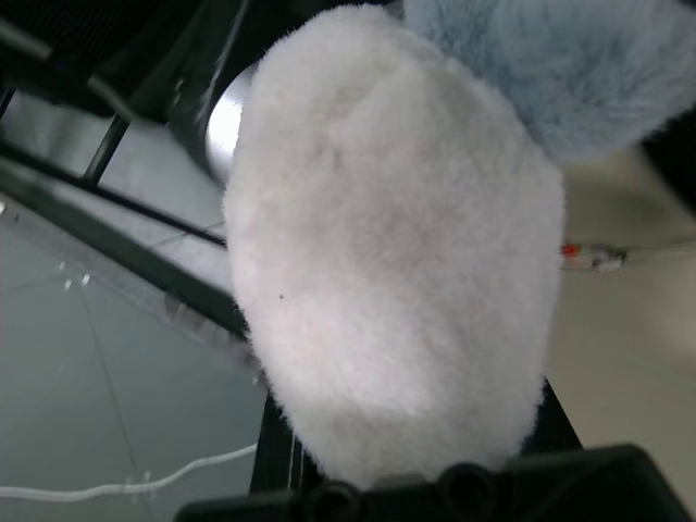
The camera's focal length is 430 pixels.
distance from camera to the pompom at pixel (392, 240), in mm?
In this image, the depth of the pompom at pixel (392, 240) is roughly 57mm.

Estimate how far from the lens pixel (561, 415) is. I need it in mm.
The camera is separated from pixel (561, 415) by 73mm.

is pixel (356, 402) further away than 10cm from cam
No

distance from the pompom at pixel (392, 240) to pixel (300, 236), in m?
The Euclidean distance from the pompom at pixel (392, 240) to pixel (300, 236) measures 0.013m.

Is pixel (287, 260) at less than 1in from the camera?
No

